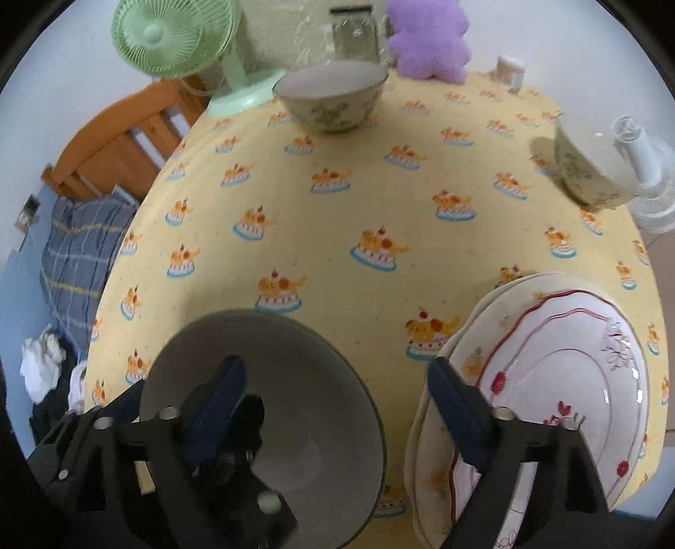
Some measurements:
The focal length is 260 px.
Prompt: Checking: how far is the spot at (225, 273) from my camera right now (m)?
Response: 0.210 meters

Prompt: From where this photo was taken, how far away is the spot at (312, 186) (m)?
Response: 0.234 meters

Prompt: What depth does the camera see the spot at (486, 130) at (m)?
Response: 0.242 meters

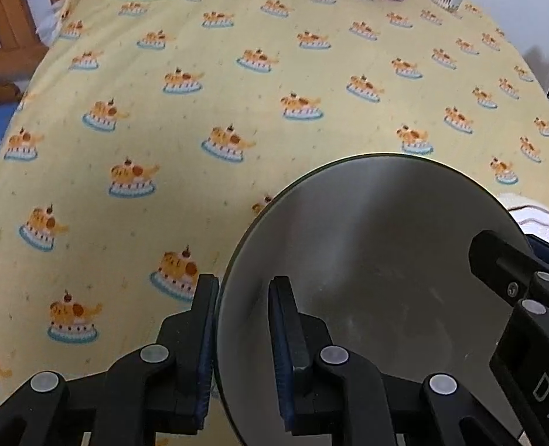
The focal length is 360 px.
Prompt: Checking: how far is the spot at (120, 87) from my camera right now (m)?
Response: 0.303 meters

Prompt: From where this photo was taken, how far away is the spot at (115, 251) (m)?
Response: 0.236 meters

Prompt: What depth does the camera see the spot at (300, 79) at (m)?
Response: 0.341 meters

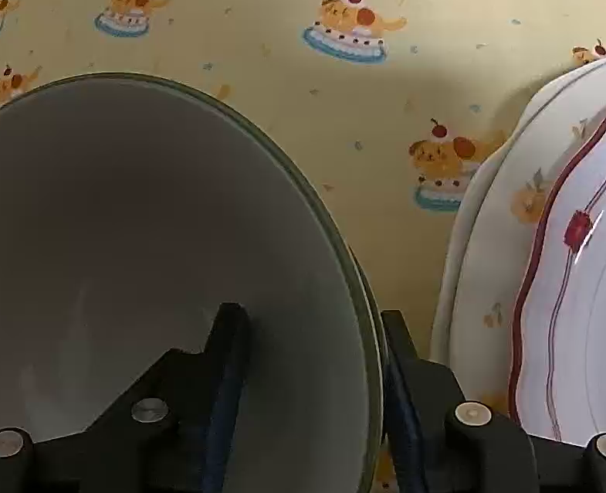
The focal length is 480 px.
Prompt: Checking: how far is the spot at (386, 134) from my camera right now (m)?
Response: 0.181 meters

Prompt: From where this photo was taken, how far away is the spot at (533, 203) (m)?
Response: 0.127 meters

Prompt: What depth does the camera see the spot at (242, 450) at (m)?
Response: 0.115 meters

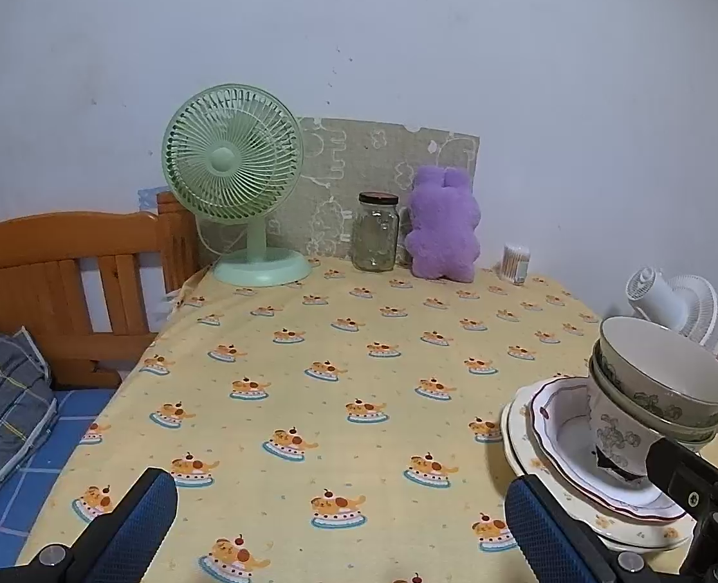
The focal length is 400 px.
Prompt: Checking: how far is the spot at (310, 578) from my camera right now (m)?
Response: 0.188 meters

Prompt: From where this photo was taken, how far away is the spot at (500, 252) (m)?
Response: 0.829 meters

Prompt: What depth does the camera see the spot at (646, 490) at (m)?
Response: 0.228 meters

